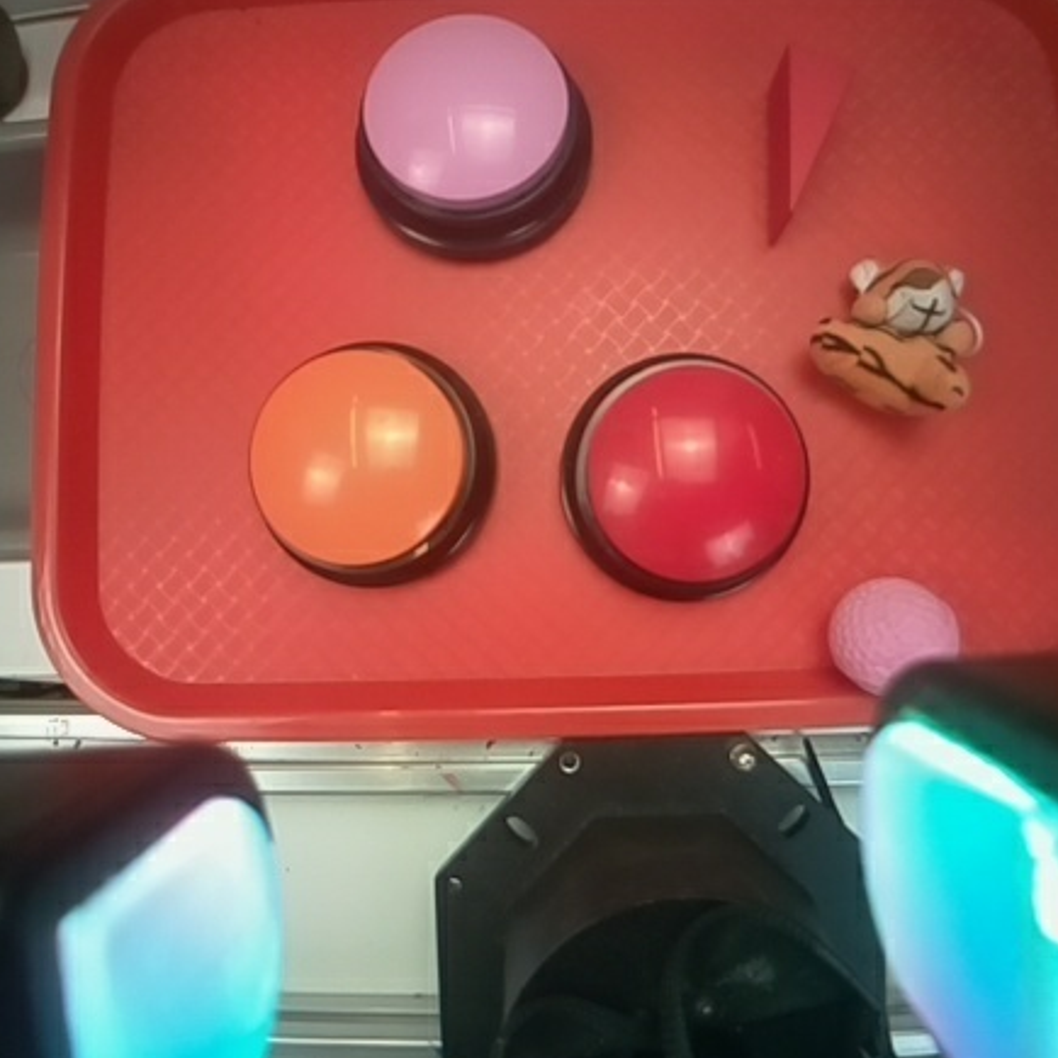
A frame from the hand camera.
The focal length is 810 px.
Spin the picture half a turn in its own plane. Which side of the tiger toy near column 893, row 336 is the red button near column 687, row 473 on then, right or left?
right
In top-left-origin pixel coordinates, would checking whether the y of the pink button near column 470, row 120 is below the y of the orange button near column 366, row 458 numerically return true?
yes
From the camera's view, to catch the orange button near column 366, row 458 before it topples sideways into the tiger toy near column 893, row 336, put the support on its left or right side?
right
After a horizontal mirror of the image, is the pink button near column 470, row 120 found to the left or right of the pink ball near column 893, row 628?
right
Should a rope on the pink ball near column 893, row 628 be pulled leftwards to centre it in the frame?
yes
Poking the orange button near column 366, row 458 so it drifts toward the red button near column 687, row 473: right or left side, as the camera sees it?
left
